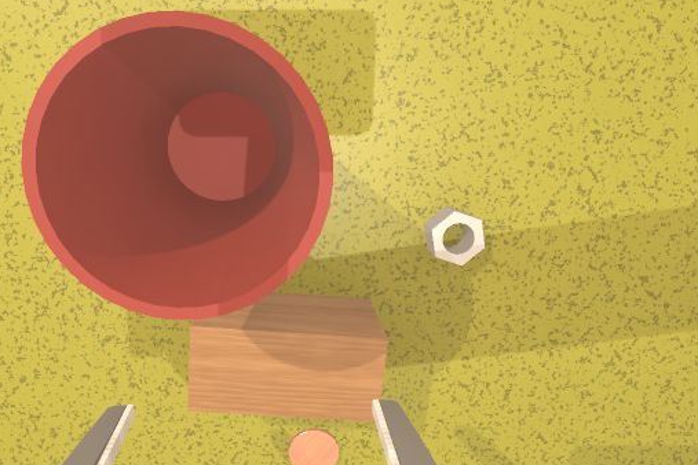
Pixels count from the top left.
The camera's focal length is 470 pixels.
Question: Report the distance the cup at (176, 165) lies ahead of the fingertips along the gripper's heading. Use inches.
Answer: 2.2 in

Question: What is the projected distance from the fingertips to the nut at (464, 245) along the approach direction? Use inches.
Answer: 2.1 in

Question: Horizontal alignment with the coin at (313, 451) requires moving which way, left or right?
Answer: Right

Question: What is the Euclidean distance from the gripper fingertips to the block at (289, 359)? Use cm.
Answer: 2.6 cm

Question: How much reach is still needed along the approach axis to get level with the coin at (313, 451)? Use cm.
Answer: 5.6 cm

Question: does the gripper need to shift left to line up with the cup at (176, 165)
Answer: Yes

